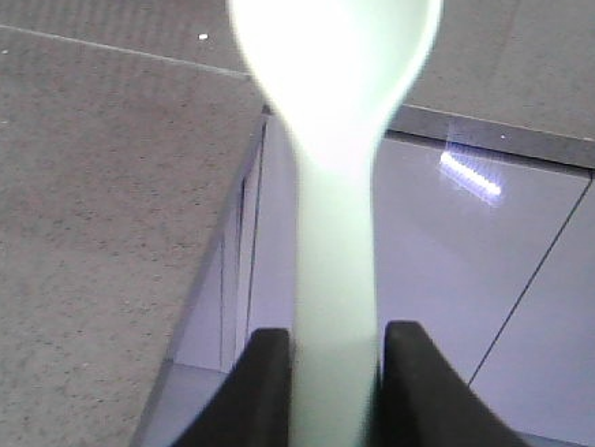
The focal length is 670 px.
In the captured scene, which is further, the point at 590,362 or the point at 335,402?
the point at 590,362

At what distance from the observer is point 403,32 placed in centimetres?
14.2

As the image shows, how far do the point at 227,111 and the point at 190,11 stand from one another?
0.620ft

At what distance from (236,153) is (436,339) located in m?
0.549

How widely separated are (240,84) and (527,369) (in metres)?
0.683

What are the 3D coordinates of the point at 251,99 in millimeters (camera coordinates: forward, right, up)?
(739, -50, 136)

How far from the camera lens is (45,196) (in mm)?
630

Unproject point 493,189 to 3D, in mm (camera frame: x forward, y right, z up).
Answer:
(828, 242, 42)

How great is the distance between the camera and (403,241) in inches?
36.80

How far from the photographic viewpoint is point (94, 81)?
0.738 meters

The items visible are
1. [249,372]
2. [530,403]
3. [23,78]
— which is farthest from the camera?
[530,403]

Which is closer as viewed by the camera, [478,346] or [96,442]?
[96,442]

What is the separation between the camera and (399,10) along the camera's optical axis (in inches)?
5.62

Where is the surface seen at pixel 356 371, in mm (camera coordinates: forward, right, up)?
(105, 9, -23)

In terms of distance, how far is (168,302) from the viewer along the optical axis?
56.5cm

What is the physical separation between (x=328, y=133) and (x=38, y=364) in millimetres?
453

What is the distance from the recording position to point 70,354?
52.9cm

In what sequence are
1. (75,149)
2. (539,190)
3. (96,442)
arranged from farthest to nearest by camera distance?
(539,190)
(75,149)
(96,442)

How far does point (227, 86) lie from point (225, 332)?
52.5 centimetres

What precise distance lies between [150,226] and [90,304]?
9.1 centimetres

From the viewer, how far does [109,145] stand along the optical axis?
0.677 meters

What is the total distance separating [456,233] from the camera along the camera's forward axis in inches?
35.44

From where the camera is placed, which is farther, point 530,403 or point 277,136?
point 530,403
